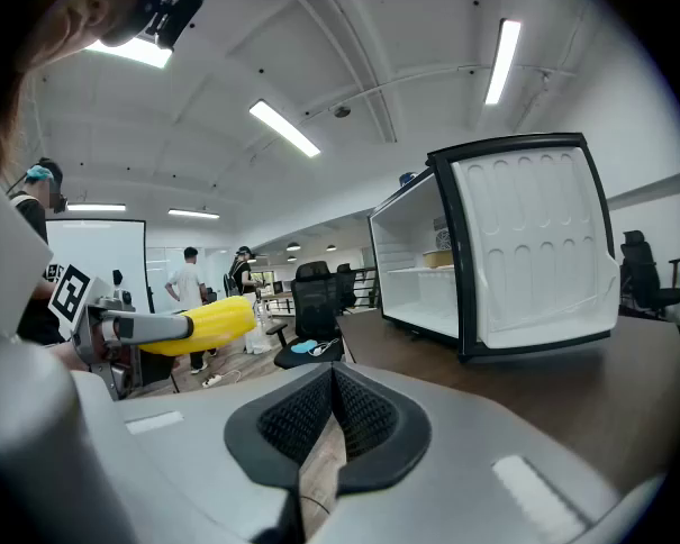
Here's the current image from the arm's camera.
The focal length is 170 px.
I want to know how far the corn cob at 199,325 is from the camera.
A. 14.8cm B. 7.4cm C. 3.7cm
A. 14.8cm
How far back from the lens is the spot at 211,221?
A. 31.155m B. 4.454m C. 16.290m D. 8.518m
B. 4.454m
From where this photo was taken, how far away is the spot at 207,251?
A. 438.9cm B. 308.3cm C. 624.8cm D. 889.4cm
A. 438.9cm
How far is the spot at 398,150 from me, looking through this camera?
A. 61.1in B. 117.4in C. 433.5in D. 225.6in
B. 117.4in
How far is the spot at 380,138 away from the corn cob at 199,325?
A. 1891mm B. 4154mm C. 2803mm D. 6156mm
B. 4154mm
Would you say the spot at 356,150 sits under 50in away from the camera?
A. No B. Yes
A. No
